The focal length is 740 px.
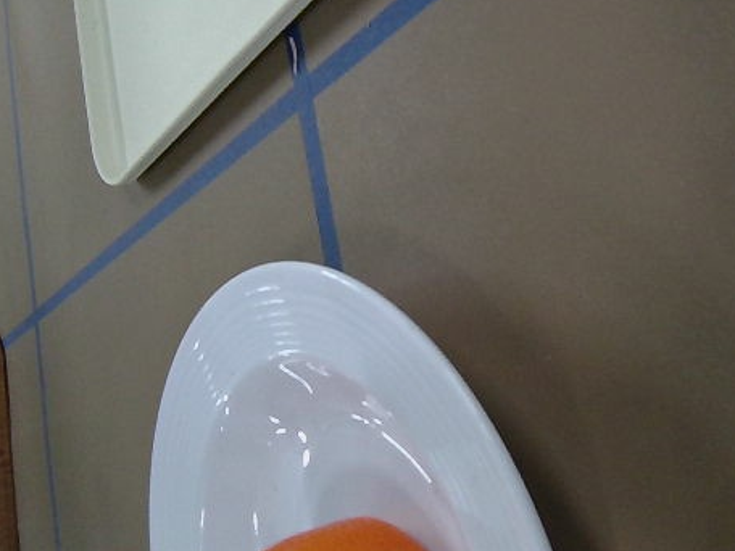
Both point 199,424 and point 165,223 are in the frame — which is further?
point 165,223

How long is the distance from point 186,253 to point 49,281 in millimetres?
237

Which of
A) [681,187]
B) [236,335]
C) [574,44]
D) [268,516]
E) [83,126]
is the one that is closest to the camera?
[681,187]

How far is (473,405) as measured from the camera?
0.17 meters

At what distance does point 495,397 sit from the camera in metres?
0.21

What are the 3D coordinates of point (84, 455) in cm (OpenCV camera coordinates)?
(-18.7, 11.9, 51.1)

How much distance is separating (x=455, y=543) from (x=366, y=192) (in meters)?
0.12

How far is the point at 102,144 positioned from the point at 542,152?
309 mm

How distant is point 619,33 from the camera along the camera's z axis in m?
0.17

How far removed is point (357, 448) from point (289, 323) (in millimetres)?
48

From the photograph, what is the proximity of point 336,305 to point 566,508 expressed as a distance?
82mm

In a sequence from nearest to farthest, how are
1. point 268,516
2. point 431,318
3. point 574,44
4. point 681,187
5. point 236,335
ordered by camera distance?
1. point 681,187
2. point 574,44
3. point 431,318
4. point 236,335
5. point 268,516

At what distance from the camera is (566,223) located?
0.19 meters

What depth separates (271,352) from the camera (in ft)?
0.82

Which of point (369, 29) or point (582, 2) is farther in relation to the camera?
point (369, 29)

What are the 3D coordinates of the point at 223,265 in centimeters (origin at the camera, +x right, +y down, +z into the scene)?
(-6.5, -0.5, 34.2)

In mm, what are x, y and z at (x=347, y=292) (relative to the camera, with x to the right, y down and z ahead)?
(-5, 5, 204)

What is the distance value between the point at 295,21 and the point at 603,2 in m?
0.14

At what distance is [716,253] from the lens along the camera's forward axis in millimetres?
156

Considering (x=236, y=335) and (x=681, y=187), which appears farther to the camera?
(x=236, y=335)

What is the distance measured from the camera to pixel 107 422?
18.68 inches

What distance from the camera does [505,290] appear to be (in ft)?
0.67

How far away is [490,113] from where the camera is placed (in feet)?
0.68
